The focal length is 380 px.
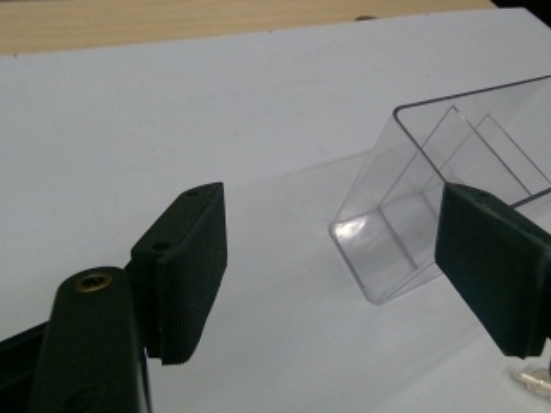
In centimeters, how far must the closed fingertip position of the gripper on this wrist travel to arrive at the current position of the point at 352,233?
10.9

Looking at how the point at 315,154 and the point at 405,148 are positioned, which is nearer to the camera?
the point at 405,148

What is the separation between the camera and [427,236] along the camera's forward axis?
0.158m

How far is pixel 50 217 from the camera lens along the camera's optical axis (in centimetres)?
21.6

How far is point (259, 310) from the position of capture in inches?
8.11

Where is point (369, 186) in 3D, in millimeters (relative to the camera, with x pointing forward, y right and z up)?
(187, 48, 10)

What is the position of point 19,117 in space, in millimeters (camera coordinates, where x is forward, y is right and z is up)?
(249, -160, 56)

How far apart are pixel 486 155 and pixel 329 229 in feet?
0.339

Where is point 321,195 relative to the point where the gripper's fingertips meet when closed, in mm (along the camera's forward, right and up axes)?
(144, 12, 10)

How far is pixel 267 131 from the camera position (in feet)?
0.912

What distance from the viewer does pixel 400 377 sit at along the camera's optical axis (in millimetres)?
197

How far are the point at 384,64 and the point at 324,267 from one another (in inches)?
8.92

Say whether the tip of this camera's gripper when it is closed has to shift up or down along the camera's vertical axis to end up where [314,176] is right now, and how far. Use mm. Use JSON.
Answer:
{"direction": "up", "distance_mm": 23}

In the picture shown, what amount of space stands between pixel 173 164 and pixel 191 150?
0.017 m

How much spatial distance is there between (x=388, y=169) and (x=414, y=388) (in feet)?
0.396

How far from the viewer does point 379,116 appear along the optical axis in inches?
12.17

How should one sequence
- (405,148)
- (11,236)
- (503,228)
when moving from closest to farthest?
(503,228) < (405,148) < (11,236)

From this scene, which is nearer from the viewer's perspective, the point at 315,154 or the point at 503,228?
the point at 503,228

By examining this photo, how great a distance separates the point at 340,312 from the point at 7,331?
6.43 inches

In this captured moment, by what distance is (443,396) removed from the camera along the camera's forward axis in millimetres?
195

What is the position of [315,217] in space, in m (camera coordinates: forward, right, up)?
(0.244, 0.027, -0.007)

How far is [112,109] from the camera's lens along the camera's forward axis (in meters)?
0.265

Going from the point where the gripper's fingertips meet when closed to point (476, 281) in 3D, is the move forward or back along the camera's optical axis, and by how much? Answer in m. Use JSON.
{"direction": "back", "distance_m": 0.023}

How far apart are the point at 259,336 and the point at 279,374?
22 mm

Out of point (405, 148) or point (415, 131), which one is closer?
point (405, 148)

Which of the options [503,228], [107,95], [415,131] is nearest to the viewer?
[503,228]

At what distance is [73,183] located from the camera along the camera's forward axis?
23.0 centimetres
